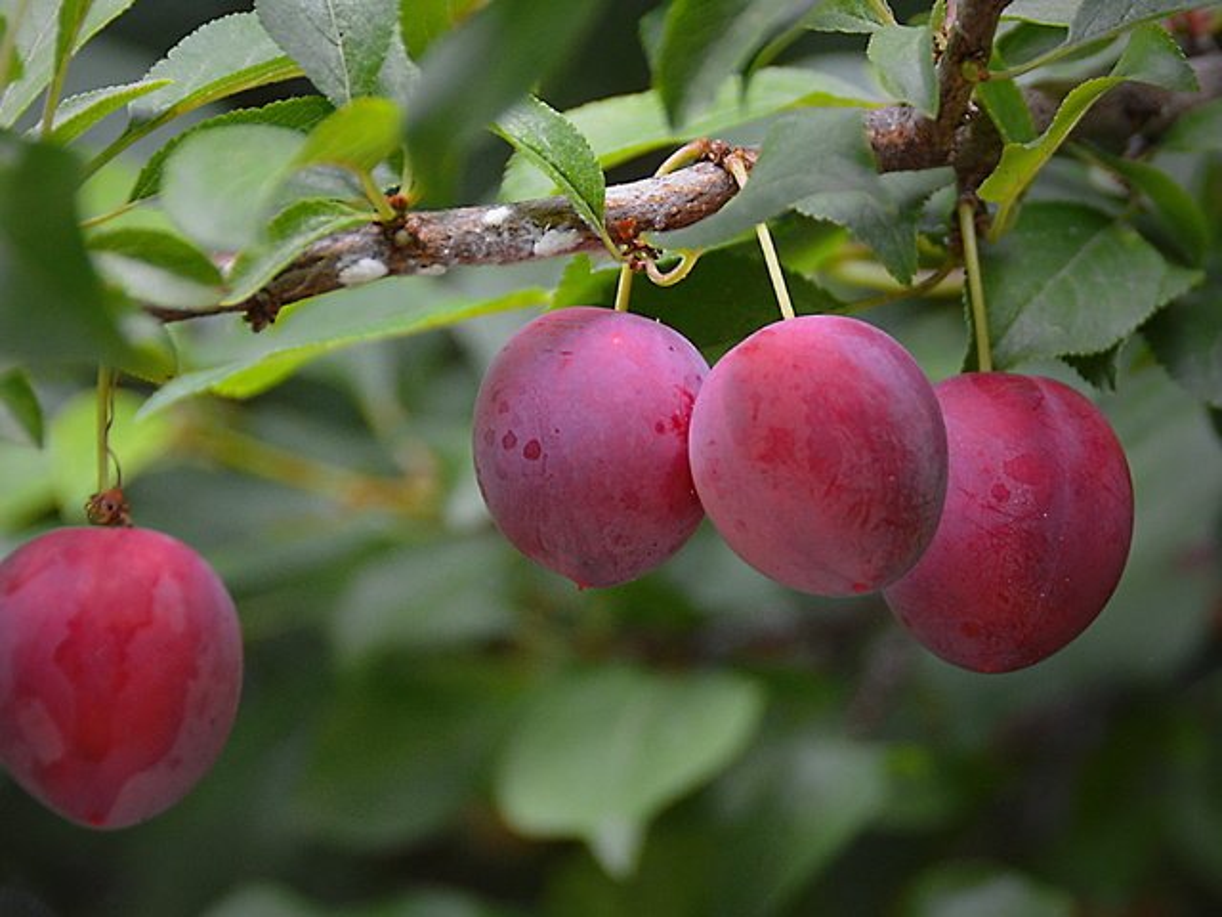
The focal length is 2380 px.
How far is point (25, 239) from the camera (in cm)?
22.7
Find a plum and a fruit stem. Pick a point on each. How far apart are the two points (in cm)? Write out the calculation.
Plum: at (1018, 526), depth ≈ 29.3 cm
Fruit stem: at (974, 285), depth ≈ 32.0 cm
Difference in the image plane ≈ 3.2 cm
Depth difference = 32.0 - 29.3 = 2.7 cm
Distance = √(difference in the image plane² + depth difference²) = √(3.2² + 2.7²) = 4.2 cm
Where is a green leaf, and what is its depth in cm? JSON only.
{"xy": [337, 331], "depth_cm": 35.7}
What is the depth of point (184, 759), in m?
0.315
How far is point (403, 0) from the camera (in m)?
0.289
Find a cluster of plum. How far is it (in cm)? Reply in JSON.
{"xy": [812, 472], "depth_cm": 27.8}
